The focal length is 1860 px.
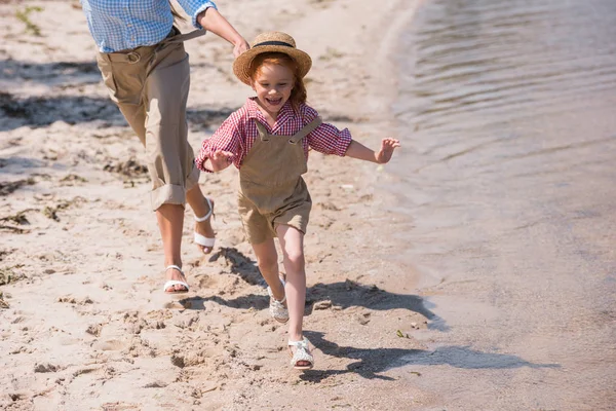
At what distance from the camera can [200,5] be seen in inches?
378

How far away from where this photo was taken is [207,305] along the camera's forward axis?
10055mm

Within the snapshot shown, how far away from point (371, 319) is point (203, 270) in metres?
1.68

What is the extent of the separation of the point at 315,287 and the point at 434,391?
8.42 ft

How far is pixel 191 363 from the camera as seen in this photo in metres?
8.62

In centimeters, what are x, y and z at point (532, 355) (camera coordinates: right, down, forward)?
(104, 69, 862)

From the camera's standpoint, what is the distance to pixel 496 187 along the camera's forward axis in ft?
44.5

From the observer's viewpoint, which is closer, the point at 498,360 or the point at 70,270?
the point at 498,360

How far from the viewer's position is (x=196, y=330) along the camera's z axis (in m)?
9.38

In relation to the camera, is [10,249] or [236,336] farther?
[10,249]

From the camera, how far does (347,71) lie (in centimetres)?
2322

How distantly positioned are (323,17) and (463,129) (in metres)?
14.0

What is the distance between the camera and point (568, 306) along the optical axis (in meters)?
9.60

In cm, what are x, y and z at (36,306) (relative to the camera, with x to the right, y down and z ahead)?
(-141, 53, 966)

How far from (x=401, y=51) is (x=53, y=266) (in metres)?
15.2

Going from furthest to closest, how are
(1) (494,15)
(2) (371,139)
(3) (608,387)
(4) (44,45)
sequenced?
(1) (494,15) → (4) (44,45) → (2) (371,139) → (3) (608,387)

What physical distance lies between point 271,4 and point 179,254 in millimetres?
22497

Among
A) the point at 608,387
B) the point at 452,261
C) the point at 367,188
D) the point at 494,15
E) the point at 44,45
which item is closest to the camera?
the point at 608,387

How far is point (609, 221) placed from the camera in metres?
12.0

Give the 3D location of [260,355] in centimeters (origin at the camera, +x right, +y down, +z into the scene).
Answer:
(-23, 71, 887)

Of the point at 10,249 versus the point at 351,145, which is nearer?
the point at 351,145

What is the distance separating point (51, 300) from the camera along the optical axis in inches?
387

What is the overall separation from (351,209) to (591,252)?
8.32 ft
